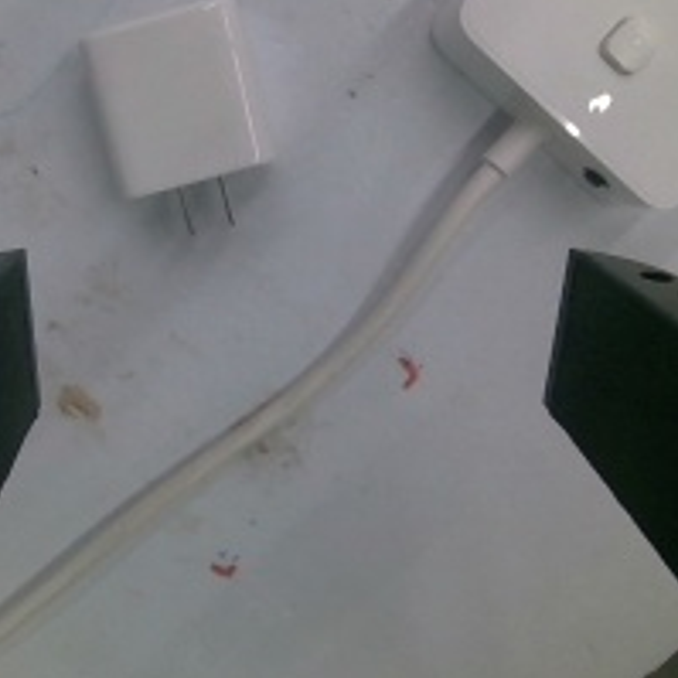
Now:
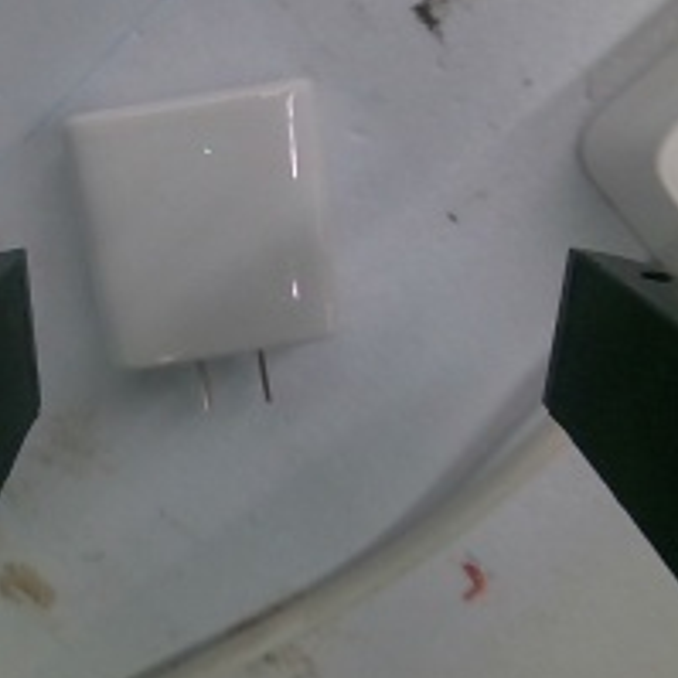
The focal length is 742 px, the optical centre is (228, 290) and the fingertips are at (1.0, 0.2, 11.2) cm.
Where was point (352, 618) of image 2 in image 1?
[321, 410]
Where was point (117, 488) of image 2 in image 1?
[138, 319]
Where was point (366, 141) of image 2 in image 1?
[284, 47]
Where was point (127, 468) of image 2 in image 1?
[144, 302]
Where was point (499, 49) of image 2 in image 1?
out of view
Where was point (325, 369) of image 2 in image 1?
[274, 211]
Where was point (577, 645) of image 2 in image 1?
[497, 419]
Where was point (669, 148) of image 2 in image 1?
[467, 13]
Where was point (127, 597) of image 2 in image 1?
[153, 407]
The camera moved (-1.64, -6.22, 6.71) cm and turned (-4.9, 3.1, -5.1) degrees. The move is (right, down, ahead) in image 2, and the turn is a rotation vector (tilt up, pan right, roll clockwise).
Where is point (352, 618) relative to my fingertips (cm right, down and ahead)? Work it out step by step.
In image 1: (321, 410)
Lens distortion: small
Corrected for the turn = (321, 410) rotated by (4.9, -3.1, 5.1) degrees = (272, 351)
Parallax in y = 351 − 618 = -267 px
Pixels from centre = 351 − 290 = 61 px
Depth = (focal length × move down − pixels from centre × move ahead) ÷ parallax = (742 × (-6.22) − 61 × 6.71) ÷ (-267) = (-4615.24 − 409.31) ÷ (-267) = -5024.55 ÷ (-267) = 18.8 cm
Right of the camera = (x − centre x) × depth ÷ focal length = (352 − 228) × 18.8 ÷ 742 = 3.1 cm
Down from the camera = (y − centre y) × depth ÷ focal length = (618 − 290) × 18.8 ÷ 742 = 8.3 cm
From the fingertips = (right, down, depth) − fingertips = (3.1, 8.3, 18.8) − (1.0, 0.2, 11.2) = (2.1, 8.1, 7.6) cm
Between the fingers? no
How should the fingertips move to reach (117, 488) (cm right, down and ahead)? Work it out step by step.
In image 1: (138, 319)
Lens distortion: small
Corrected for the turn = (138, 319) rotated by (4.9, -3.1, 5.1) degrees = (97, 246)
Parallax in y = 246 − 488 = -242 px
Pixels from centre = 246 − 290 = -44 px
Depth = (focal length × move down − pixels from centre × move ahead) ÷ parallax = (742 × (-6.22) − (-44) × 6.71) ÷ (-242) = (-4615.24 − (-295.24)) ÷ (-242) = -4320 ÷ (-242) = 17.9 cm
Right of the camera = (x − centre x) × depth ÷ focal length = (117 − 228) × 17.9 ÷ 742 = -2.7 cm
Down from the camera = (y − centre y) × depth ÷ focal length = (488 − 290) × 17.9 ÷ 742 = 4.8 cm
From the fingertips = (right, down, depth) − fingertips = (-2.7, 4.8, 17.9) − (1.0, 0.2, 11.2) = (-3.7, 4.6, 6.7) cm
Between the fingers? no
